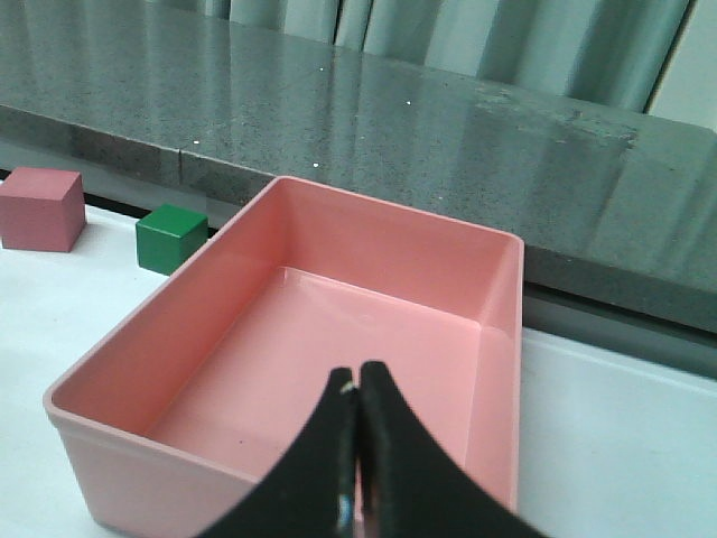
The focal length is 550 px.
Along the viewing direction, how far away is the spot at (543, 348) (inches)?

The range from the camera to the spot at (543, 348) is 21.1 inches.

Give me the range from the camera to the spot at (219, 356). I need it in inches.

The estimated depth of the spot at (219, 356) from the camera is 17.7 inches.

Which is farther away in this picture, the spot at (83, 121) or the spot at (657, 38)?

Ranking the spot at (83, 121) and the spot at (657, 38) by depth, the farther comes out as the spot at (657, 38).

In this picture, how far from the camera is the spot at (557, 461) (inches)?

From where the picture was taken, the spot at (557, 461) is about 16.7 inches away.

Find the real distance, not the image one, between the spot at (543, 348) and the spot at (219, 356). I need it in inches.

In the real scene, the spot at (543, 348) and the spot at (219, 356) are separated by 12.1 inches, point to point.

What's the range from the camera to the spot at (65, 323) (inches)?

The camera is separated from the spot at (65, 323) by 18.1 inches.

